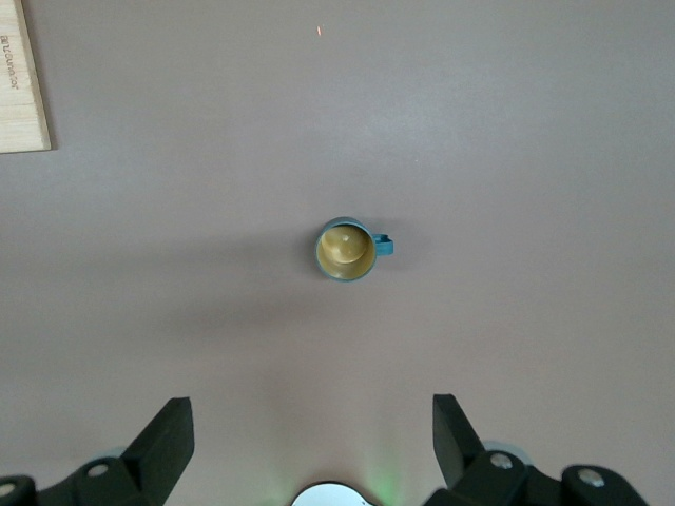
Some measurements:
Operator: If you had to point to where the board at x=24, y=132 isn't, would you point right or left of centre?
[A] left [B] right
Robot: B
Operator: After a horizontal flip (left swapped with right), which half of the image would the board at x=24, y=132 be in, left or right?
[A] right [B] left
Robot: A
